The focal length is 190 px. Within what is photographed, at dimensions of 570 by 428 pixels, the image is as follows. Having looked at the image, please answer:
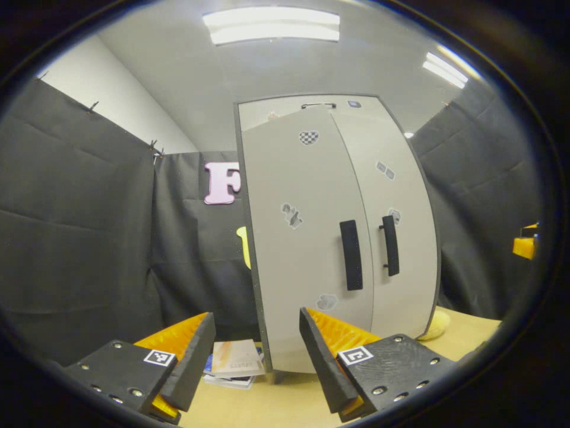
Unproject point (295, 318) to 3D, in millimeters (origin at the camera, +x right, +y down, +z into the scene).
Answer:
(35, 264, 369)

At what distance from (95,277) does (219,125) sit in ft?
9.567

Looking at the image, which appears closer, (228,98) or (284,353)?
(284,353)

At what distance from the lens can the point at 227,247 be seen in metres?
0.970

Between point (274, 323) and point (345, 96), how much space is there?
2.721ft

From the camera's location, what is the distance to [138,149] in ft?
2.969

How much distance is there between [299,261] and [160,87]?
2.669 m

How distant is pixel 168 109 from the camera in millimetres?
1913

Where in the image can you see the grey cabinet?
(334, 238)

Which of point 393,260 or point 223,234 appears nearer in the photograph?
point 393,260

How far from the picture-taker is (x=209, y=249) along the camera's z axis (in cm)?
93.9

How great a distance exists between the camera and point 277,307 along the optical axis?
0.386 meters

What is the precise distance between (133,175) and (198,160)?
1.577ft

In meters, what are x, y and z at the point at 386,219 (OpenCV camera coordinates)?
(0.223, 0.013, 0.375)

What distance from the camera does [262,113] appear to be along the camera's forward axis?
0.533 metres

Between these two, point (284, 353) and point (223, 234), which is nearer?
point (284, 353)

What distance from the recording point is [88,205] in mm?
489

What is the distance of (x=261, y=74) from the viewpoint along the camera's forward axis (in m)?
1.724
